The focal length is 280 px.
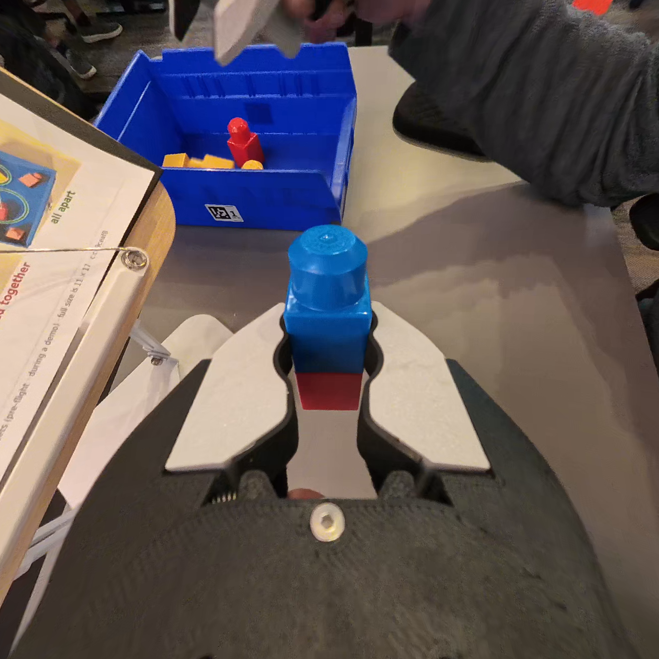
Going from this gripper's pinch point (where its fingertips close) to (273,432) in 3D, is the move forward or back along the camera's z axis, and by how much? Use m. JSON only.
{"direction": "back", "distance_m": 0.074}

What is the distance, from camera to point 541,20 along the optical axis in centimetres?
23.3

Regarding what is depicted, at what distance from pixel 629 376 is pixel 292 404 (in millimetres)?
367

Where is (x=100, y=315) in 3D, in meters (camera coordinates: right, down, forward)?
(-0.116, -0.007, 0.140)

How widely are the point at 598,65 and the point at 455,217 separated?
16.3 cm

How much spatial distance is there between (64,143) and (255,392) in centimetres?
18.9

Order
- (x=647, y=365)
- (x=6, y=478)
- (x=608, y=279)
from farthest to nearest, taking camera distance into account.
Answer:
(x=608, y=279), (x=647, y=365), (x=6, y=478)

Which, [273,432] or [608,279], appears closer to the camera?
[273,432]

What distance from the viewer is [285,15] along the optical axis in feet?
0.59

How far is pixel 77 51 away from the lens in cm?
199.3

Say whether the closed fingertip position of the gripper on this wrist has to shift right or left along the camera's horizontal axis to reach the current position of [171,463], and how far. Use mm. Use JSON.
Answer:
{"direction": "left", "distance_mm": 35}

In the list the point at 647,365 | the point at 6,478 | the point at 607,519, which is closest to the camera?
the point at 6,478

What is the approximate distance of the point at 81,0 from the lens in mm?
2240

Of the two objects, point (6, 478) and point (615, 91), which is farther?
point (615, 91)

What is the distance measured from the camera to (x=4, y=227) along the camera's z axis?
134 mm

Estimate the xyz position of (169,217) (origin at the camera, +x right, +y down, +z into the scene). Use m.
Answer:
(-0.109, -0.077, 0.189)

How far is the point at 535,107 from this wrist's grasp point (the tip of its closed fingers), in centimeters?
31.6

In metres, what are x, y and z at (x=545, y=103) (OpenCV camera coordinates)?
(0.209, -0.219, 0.268)

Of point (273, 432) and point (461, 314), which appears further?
point (461, 314)

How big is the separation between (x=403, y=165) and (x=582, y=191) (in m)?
0.21

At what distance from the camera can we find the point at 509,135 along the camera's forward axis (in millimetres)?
294

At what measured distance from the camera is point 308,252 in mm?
87

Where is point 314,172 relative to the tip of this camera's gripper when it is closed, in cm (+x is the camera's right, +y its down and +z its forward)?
(-1.4, -14.0, 12.2)

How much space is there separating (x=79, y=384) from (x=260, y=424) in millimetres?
118

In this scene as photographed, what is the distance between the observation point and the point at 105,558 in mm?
48

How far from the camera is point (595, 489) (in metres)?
0.24

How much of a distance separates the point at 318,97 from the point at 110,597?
49.9 cm
